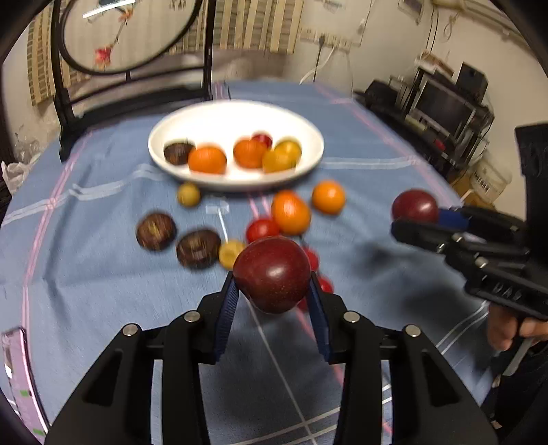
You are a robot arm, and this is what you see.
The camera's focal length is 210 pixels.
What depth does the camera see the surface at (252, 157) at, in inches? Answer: 9.6 in.
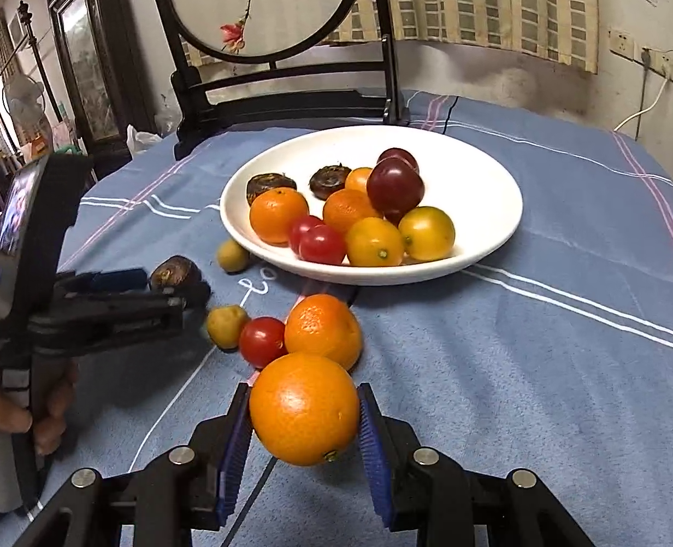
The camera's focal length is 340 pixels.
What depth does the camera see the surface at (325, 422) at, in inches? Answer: 3.7 in.
